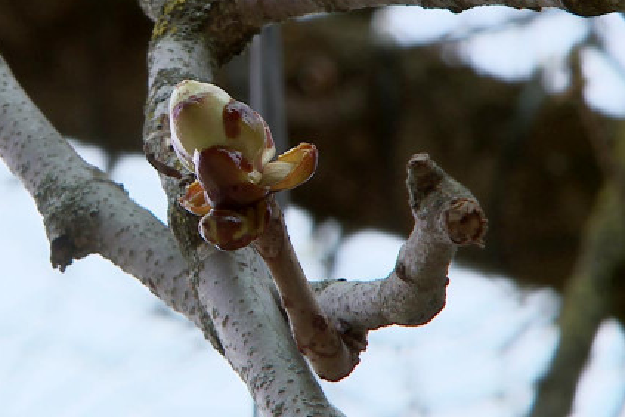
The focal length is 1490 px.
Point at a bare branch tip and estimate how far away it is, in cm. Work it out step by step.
Location: (466, 222)
Opposite edges: (457, 197), (480, 247)
Apparent size = sqrt((480 - 457)^2 + (247 - 197)^2) = 55 px
Real size ≈ 1.1 cm
Depth = focal length * real size / apparent size = 1490 * 1.1 / 55 = 29.8 cm
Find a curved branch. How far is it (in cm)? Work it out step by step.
Location: (414, 259)
Opposite edges: (355, 333), (464, 188)
Apparent size = sqrt((464 - 355)^2 + (333 - 188)^2) = 181 px
Real size ≈ 3.7 cm
Depth = focal length * real size / apparent size = 1490 * 3.7 / 181 = 30.5 cm
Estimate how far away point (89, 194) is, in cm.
36.6
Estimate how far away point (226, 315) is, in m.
0.319
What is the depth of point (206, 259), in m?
0.328
